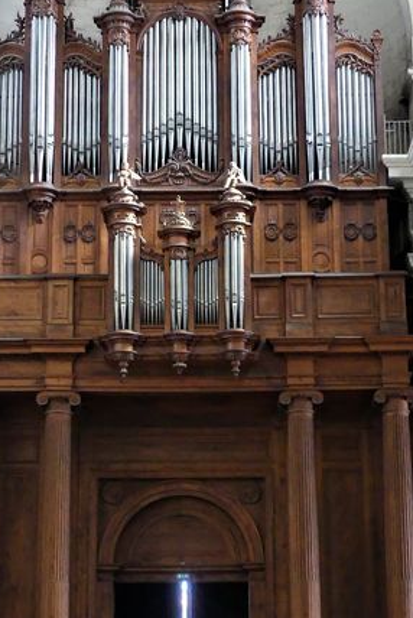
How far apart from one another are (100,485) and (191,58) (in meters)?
6.25

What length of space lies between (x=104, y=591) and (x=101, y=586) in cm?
7

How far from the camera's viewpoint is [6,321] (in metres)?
21.8

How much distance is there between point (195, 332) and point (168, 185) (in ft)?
8.19

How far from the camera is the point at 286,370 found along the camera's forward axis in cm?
2138

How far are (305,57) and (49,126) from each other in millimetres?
3796

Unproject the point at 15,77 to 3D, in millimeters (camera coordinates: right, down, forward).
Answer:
(-2769, -3354, 22915)

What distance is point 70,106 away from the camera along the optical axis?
2282 centimetres

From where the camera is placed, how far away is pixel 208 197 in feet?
73.6

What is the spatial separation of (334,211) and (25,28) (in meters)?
5.20

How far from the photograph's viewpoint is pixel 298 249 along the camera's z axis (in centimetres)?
2234

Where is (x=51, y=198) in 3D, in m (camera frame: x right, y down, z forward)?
(-2.18, -1.55, 22.26)

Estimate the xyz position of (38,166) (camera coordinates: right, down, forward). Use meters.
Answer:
(-2.37, -2.00, 22.33)

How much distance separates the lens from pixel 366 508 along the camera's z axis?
2192 cm

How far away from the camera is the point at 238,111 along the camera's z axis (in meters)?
22.5

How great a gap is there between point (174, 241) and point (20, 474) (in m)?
4.01

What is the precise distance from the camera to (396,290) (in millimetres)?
21824

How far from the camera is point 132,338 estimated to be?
20.9 meters
